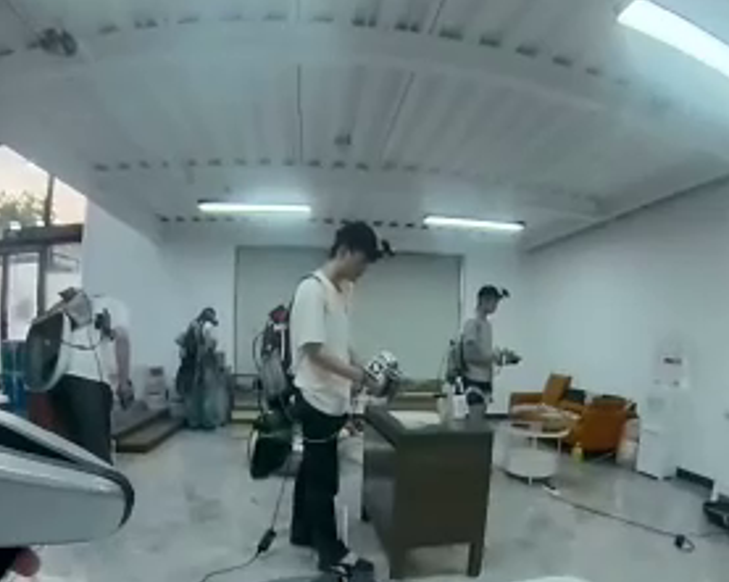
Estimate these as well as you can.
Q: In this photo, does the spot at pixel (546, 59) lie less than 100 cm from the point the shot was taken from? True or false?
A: false
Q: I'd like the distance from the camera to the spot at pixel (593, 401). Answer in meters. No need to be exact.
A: 3.83 m
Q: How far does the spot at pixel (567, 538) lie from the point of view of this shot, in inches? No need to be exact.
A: 76 in
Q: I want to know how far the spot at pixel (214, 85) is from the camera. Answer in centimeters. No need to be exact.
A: 257 cm
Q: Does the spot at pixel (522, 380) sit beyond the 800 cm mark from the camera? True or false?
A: false
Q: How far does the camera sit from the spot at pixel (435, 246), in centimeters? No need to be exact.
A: 565 cm
